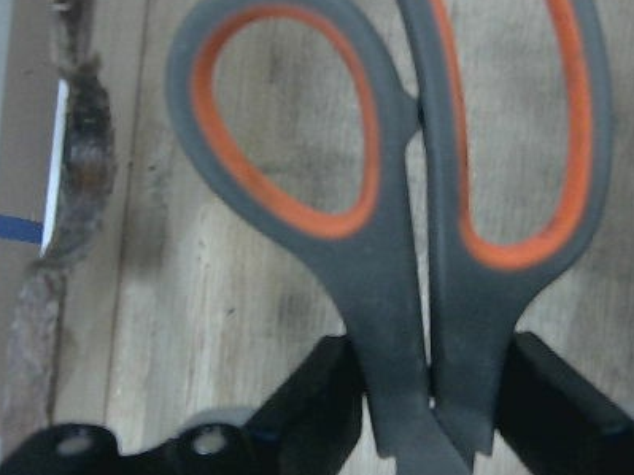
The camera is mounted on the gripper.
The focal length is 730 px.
Input: Checking: how far is the spot at (170, 270) from my camera right now?
Output: 193 mm.
Input: Please compute the straight-line distance between the spot at (496, 164) and the spot at (215, 169).
Output: 105 mm.
Input: What's the z-distance of the spot at (215, 169) from the camera?
Output: 129 mm.
Input: If I'm looking through this camera, how far away is the spot at (307, 80)?
Output: 207 mm.
Input: Judge whether the spot at (158, 127) lies more than 290 mm away from the camera. Answer yes or no.
Output: No.
